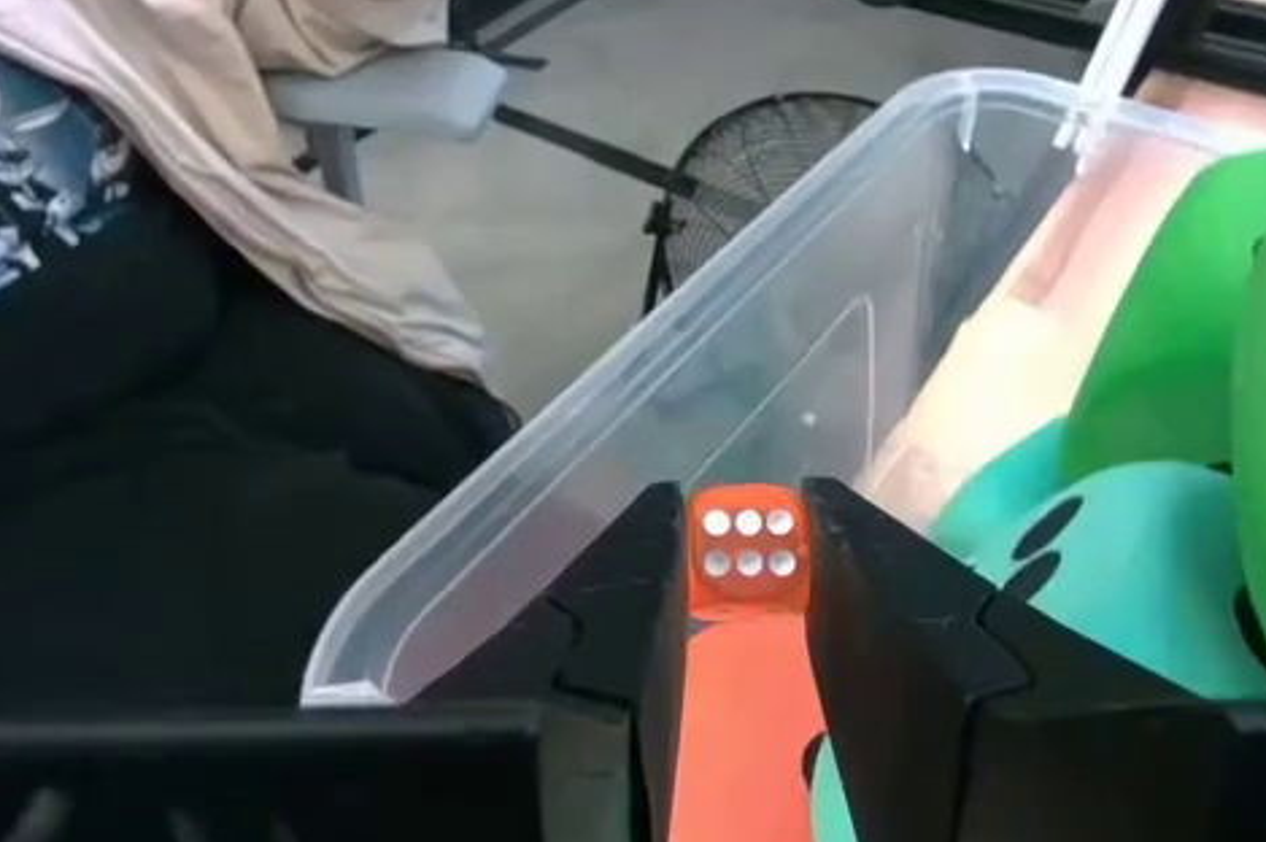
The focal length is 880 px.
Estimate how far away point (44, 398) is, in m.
0.576
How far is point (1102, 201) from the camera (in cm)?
26.3
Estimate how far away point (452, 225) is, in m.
1.783
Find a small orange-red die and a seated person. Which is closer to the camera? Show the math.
Small orange-red die: at (746, 543), depth ≈ 9.8 cm
Seated person: at (144, 222), depth ≈ 64.7 cm
Comparison: 9.8 < 64.7
Closer: small orange-red die
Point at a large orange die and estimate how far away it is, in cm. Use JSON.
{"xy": [730, 738], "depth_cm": 19.6}
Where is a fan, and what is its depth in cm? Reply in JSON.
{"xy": [759, 157], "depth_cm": 113.9}
